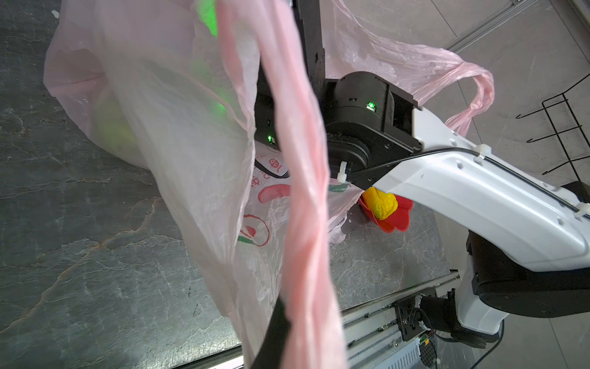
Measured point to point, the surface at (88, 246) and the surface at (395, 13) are 88.5 cm apart.
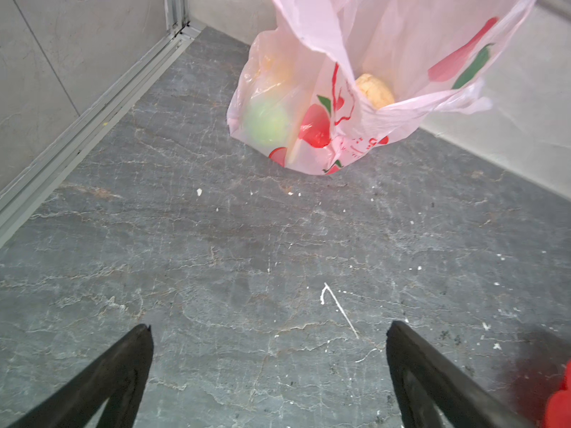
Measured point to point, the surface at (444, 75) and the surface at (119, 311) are 38.2 cm apart.
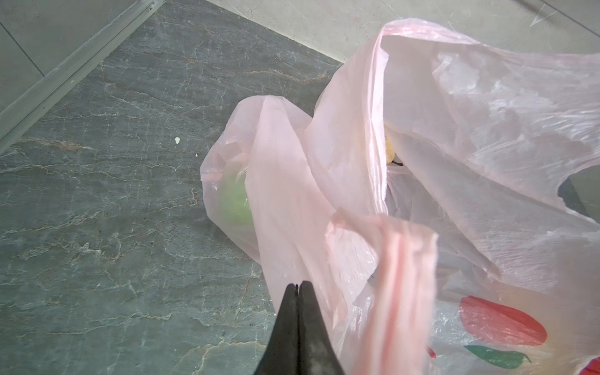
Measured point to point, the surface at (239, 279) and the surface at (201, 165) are 15.0 cm apart.
